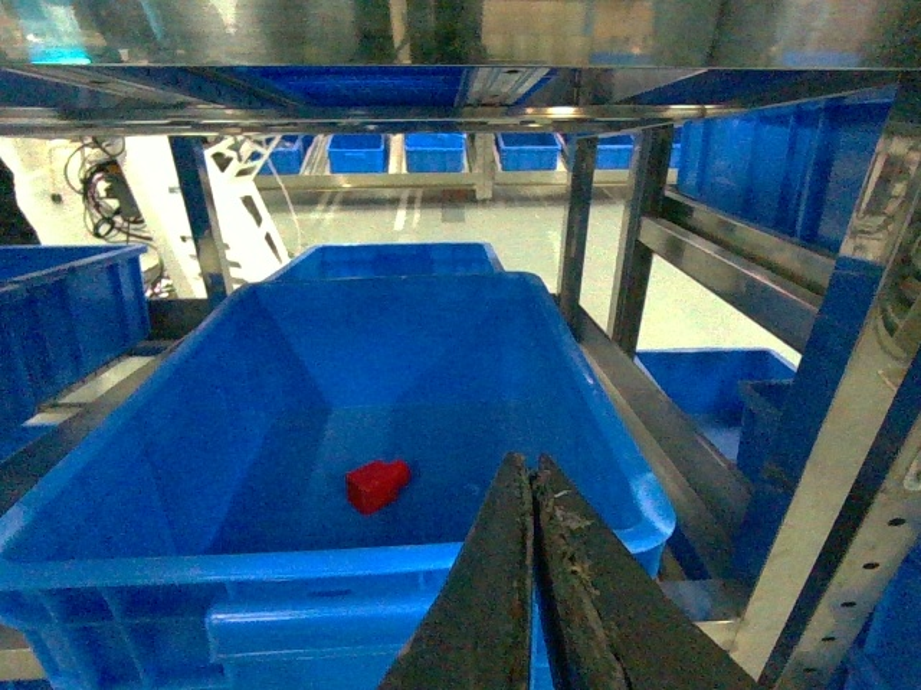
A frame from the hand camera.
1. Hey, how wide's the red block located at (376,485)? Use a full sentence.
The real width of the red block located at (376,485) is roughly 4.3 centimeters.
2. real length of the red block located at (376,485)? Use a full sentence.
The estimated length of the red block located at (376,485) is 6.4 centimeters.
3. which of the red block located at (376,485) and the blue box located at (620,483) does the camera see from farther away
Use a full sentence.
Ranking the red block located at (376,485) and the blue box located at (620,483) by depth, the farther comes out as the red block.
